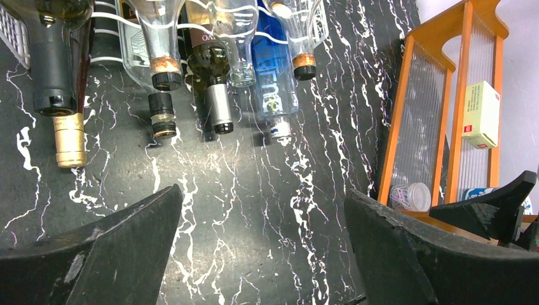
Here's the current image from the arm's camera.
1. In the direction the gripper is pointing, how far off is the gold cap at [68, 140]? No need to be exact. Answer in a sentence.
Along where the gripper points, the separation between its tips and the gold cap at [68, 140] is 5 inches.
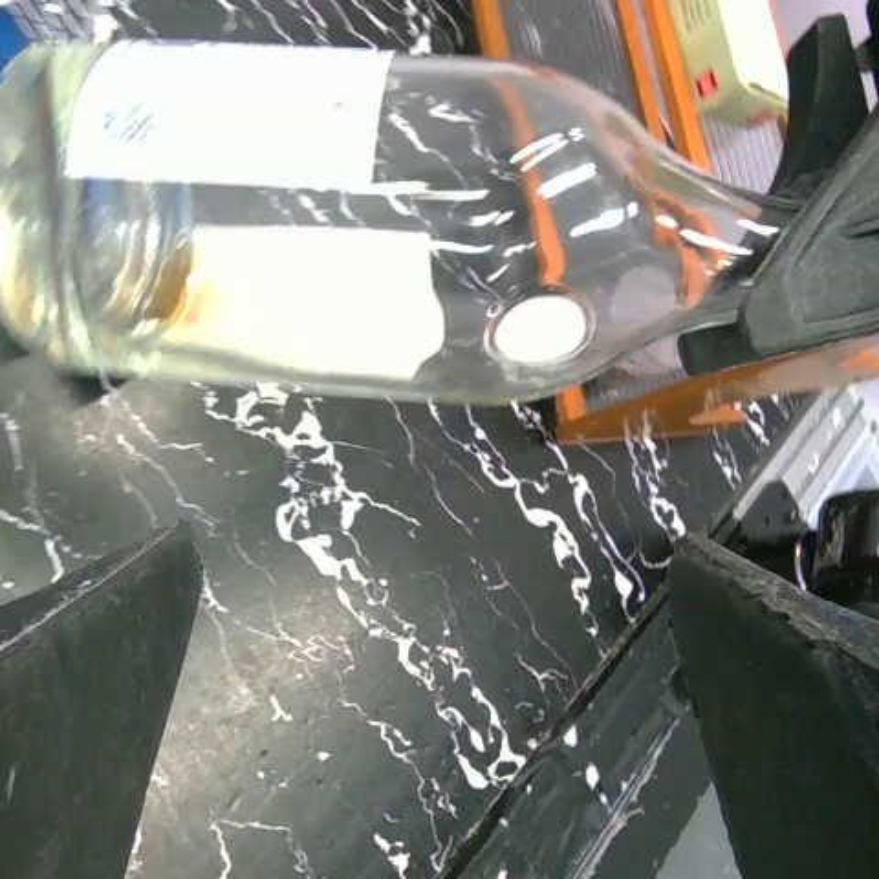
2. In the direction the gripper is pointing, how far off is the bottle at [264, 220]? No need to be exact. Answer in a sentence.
Along where the gripper points, the separation between its tips and the bottle at [264, 220] is 3 inches.
